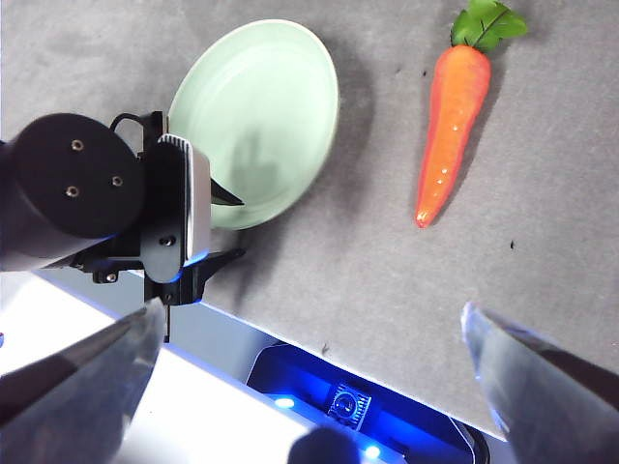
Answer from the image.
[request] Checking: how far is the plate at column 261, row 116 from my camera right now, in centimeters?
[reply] 43.2 cm
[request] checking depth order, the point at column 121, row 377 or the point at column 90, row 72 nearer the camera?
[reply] the point at column 121, row 377
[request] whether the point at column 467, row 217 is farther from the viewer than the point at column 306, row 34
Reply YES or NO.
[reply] NO
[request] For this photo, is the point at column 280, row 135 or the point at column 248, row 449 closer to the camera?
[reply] the point at column 248, row 449
